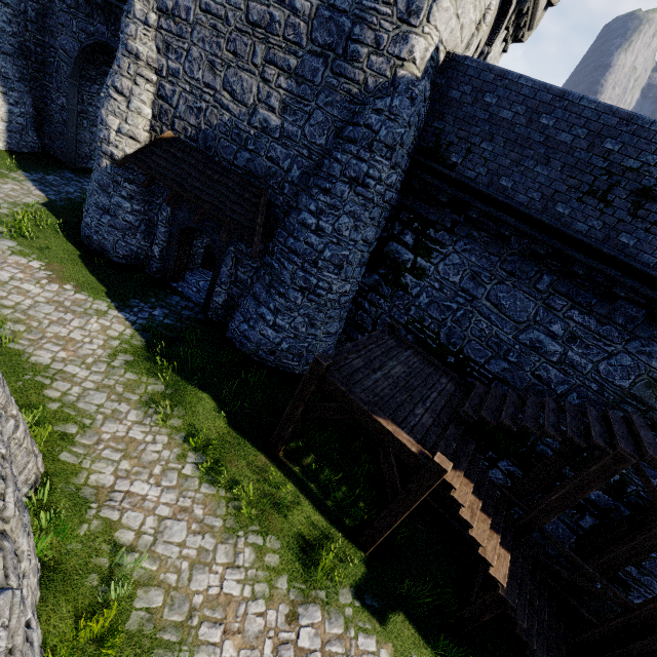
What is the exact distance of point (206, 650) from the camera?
513 cm

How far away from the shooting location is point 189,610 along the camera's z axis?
5.43 m

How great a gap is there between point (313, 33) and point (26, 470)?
11357 millimetres

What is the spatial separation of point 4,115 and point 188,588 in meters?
23.1

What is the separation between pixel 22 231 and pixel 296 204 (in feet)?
34.6

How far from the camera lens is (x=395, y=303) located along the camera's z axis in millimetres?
11461

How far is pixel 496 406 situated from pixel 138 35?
1518 cm

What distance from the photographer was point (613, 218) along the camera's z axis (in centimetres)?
756

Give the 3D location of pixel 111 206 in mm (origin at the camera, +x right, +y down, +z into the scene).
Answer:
(-8262, -4629, 12500)

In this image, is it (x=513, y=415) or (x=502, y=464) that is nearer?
(x=513, y=415)

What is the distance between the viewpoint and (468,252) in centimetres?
984

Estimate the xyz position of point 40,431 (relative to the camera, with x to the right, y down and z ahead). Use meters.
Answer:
(-5.51, 1.97, 6.29)

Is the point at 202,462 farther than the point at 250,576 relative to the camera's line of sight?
Yes

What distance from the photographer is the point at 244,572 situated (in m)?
6.21

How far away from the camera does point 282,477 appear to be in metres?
7.94

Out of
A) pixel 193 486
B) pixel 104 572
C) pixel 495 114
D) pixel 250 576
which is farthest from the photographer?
pixel 495 114

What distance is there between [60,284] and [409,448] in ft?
38.8

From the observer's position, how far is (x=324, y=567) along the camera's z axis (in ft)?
21.3

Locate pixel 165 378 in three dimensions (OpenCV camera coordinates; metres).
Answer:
(-4.57, 1.40, 9.22)

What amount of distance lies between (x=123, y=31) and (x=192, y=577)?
15.3 metres

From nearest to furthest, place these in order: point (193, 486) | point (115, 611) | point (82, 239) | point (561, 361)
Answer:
point (115, 611), point (193, 486), point (561, 361), point (82, 239)

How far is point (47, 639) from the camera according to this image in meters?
4.22
